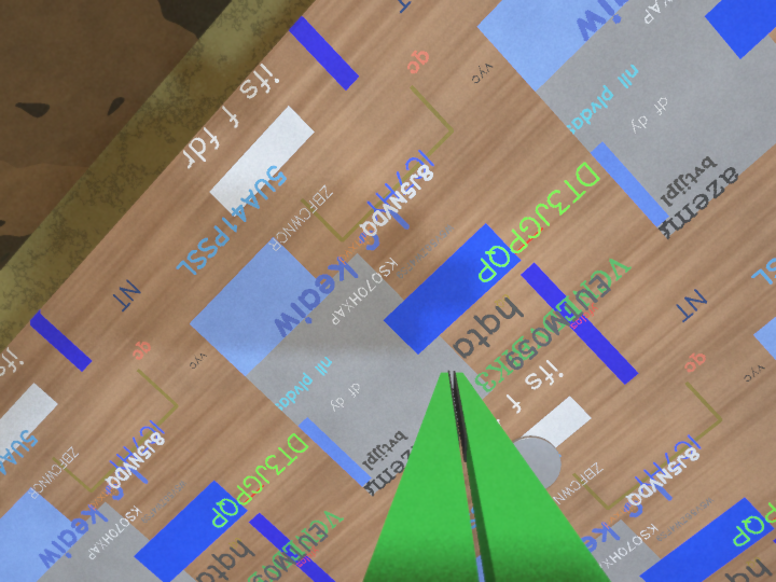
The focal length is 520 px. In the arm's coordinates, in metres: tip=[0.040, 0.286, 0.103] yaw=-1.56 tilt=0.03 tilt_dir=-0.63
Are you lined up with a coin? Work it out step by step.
Coin: pixel (540, 457)
Spot straight below the gripper: (442, 336)
Offset right in the image ≈ 0.040 m
Offset up in the image ≈ -0.050 m
Image right, in the arm's axes = (cos(yaw), sin(yaw)) = (cos(-1.56), sin(-1.56)) = (0.011, -1.000)
Image up, in the arm's axes = (-sin(yaw), cos(yaw)) = (1.000, 0.011)
Move = offset right × image right + offset up × image up = 0.040 × (0.011, -1.000) + (-0.050) × (1.000, 0.011) = (-0.050, -0.041) m
New position = tip + move = (0.040, 0.286) + (-0.050, -0.041) = (-0.010, 0.245) m
Distance to move = √((-0.050)² + (-0.041)²) = 0.065 m
Lined up (within 0.02 m)? 0.065 ≥ 0.02, so no
